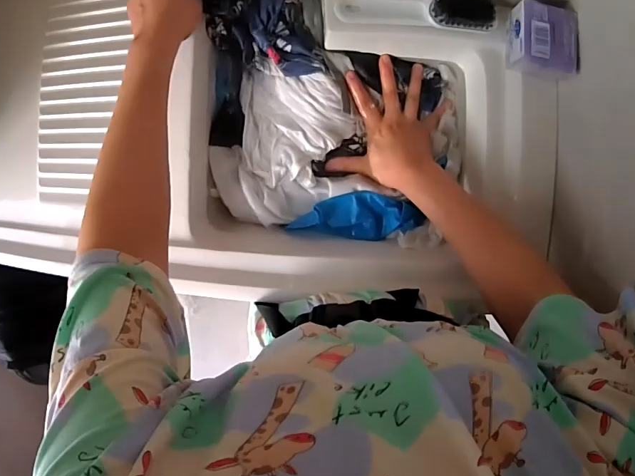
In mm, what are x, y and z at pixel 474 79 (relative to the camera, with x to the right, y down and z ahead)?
(203, -192, 501)

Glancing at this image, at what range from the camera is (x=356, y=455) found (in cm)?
22.4

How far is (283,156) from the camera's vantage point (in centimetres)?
57.2

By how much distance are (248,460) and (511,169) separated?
435mm

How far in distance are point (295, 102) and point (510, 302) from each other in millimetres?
358

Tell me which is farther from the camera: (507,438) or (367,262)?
(367,262)

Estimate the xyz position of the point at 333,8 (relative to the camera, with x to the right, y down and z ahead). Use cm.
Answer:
(2.5, -26.3, 46.0)

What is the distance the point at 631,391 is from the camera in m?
0.230

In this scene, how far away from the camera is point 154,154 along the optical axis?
0.379 metres

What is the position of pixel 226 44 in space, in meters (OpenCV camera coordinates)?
(-0.120, -0.264, 0.551)

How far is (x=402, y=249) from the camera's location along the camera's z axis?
1.840 feet

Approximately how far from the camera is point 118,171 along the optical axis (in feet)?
1.149

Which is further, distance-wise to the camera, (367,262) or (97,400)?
(367,262)

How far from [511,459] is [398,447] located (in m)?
0.066

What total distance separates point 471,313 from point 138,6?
0.520m

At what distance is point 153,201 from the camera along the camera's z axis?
1.221 ft

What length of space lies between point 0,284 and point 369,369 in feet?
3.010

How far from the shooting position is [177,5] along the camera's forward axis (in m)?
0.400

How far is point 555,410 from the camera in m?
0.243

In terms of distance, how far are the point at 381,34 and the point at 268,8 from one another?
0.161 m
